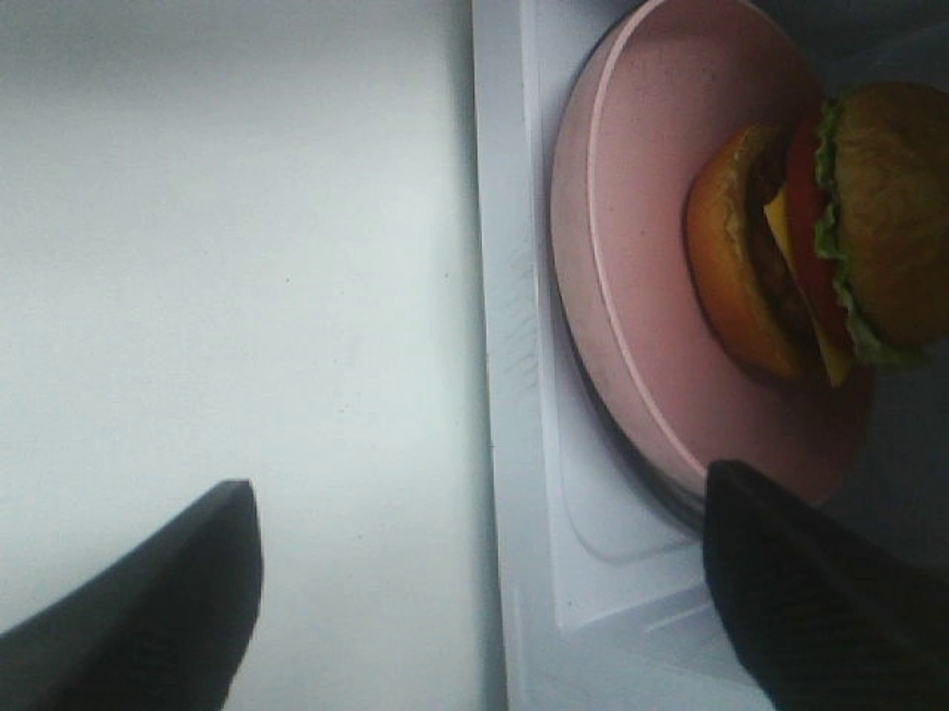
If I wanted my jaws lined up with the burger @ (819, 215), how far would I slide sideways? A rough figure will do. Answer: 12 centimeters to the right.
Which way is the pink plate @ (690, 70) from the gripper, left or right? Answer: Right.
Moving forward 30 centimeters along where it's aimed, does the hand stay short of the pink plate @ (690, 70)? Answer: Nope.
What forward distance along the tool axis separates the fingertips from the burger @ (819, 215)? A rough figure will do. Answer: Approx. 15 centimeters.
